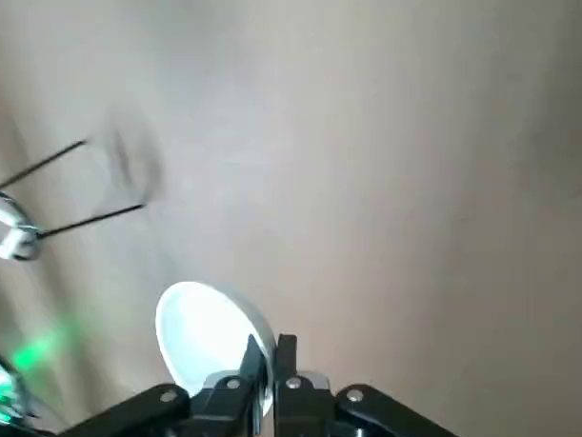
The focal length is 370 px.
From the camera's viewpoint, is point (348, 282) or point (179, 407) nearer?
point (179, 407)

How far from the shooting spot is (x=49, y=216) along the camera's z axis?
0.567m

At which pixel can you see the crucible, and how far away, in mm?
[202,336], 171 mm

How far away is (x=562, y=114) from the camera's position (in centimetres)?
26.0

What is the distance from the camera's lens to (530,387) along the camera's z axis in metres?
0.351

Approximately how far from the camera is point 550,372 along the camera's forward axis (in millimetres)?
337

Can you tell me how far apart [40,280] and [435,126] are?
69.5 centimetres

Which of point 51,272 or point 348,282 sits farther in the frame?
point 51,272

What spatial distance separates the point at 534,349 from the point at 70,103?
573 mm

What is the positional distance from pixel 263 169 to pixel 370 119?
0.394 ft

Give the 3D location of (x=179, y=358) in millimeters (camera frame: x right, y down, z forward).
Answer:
(-54, 68, 177)

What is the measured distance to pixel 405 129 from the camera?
12.10 inches

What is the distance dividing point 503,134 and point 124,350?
25.32 inches

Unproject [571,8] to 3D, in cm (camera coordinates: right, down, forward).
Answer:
(18.1, -13.6, 23.7)

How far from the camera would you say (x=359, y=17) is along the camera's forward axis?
289 millimetres

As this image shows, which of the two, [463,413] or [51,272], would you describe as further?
[51,272]

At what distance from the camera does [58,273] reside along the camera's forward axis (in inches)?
24.46

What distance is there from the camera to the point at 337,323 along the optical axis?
1.368 feet
